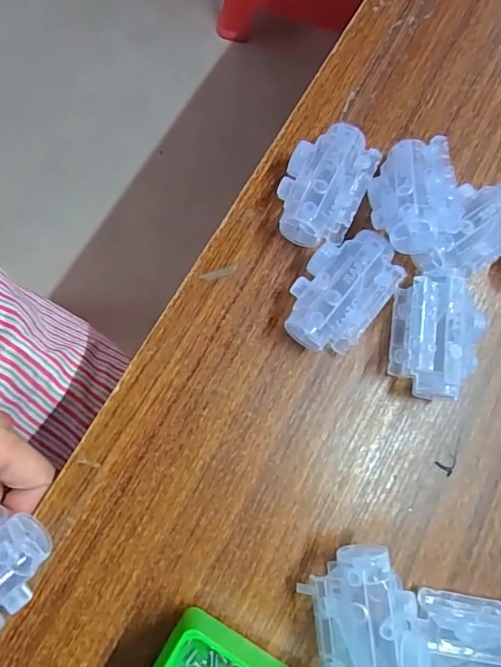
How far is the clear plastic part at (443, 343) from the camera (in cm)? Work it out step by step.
Endpoints: (433, 271), (433, 399)
Actual span: about 7.0 cm
Span in pixels = 399 - 271 = 128 px
Focal length: about 460 px
Depth = focal length * actual span / span in pixels = 460 * 7.0 / 128 = 25.2 cm
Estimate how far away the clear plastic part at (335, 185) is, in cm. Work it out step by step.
Endpoints: (352, 125), (296, 245)
Actual span: about 7.5 cm
Span in pixels = sqrt((352 - 296)^2 + (245 - 125)^2) = 132 px
Depth = focal length * actual span / span in pixels = 460 * 7.5 / 132 = 26.1 cm
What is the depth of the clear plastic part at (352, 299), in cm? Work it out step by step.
Endpoints: (383, 236), (300, 344)
Actual span: about 7.4 cm
Span in pixels = sqrt((383 - 300)^2 + (344 - 236)^2) = 136 px
Depth = focal length * actual span / span in pixels = 460 * 7.4 / 136 = 25.0 cm
